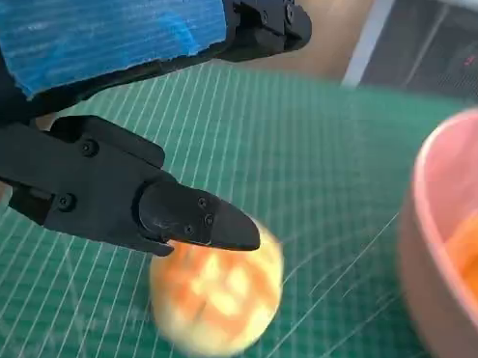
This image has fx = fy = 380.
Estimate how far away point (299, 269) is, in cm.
25.0
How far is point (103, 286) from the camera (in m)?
0.225
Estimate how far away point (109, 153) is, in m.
0.087
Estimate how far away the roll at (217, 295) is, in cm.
19.7
